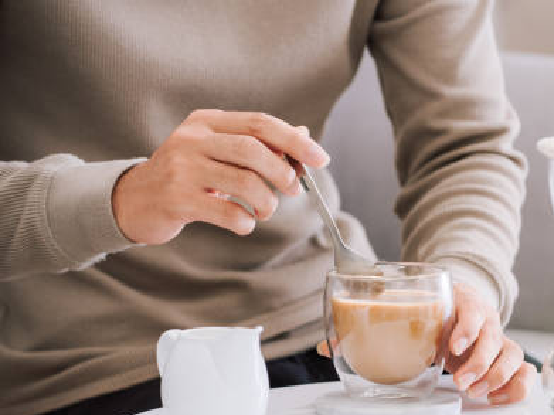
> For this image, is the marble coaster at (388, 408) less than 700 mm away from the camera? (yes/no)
No.
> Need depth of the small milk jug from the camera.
1016 mm.
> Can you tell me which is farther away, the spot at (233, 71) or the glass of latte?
The spot at (233, 71).
